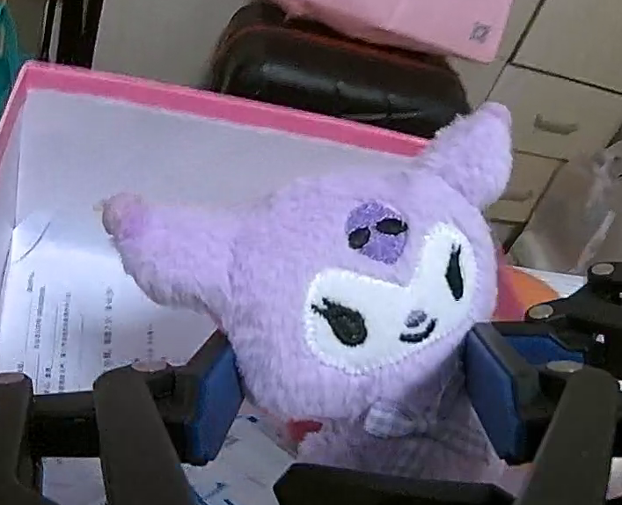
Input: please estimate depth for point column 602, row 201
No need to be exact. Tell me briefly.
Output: Point column 602, row 201 sits about 121 centimeters away.
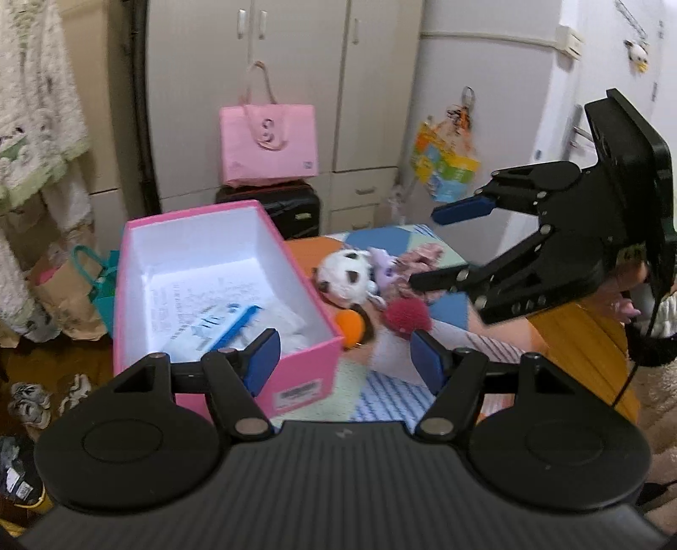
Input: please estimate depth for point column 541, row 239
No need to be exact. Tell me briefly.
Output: Point column 541, row 239 sits about 16 centimeters away.
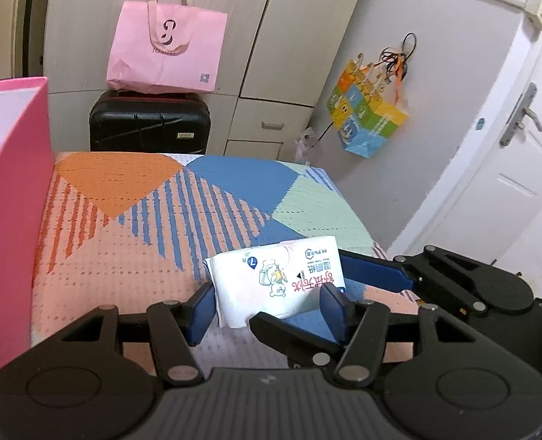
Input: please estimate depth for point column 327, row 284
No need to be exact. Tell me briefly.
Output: Point column 327, row 284 sits about 14 centimeters away.
